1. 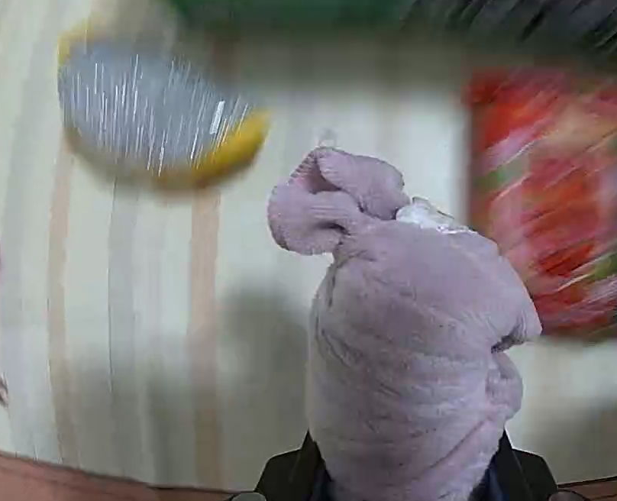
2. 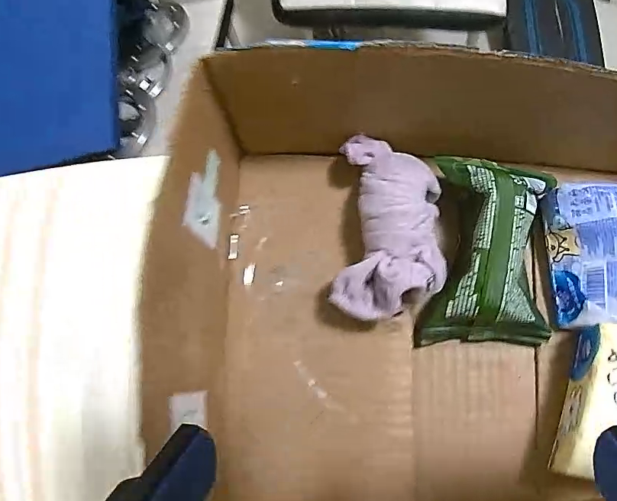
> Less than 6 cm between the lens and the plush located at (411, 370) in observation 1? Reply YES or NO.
NO
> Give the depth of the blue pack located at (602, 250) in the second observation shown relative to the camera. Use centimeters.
About 25.8 cm
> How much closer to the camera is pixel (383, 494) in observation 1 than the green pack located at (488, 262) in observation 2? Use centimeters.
18.5 cm
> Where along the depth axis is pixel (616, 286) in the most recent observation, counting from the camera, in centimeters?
About 24.5 cm
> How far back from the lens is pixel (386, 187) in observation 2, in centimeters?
About 28.2 cm
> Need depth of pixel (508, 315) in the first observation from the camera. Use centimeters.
About 8.4 cm
